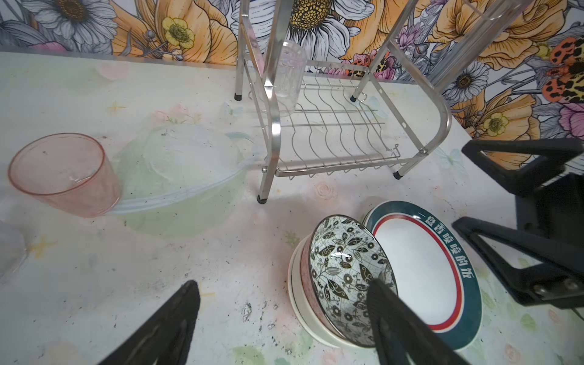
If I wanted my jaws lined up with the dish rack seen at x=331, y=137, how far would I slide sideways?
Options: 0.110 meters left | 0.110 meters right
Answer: 0.110 meters right
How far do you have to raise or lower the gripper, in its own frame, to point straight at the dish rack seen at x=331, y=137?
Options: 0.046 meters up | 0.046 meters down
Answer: 0.046 meters down
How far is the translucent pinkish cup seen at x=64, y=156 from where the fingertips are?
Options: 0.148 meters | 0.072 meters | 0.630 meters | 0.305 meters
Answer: 0.305 meters
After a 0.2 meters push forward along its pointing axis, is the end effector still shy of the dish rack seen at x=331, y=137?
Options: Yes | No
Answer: Yes
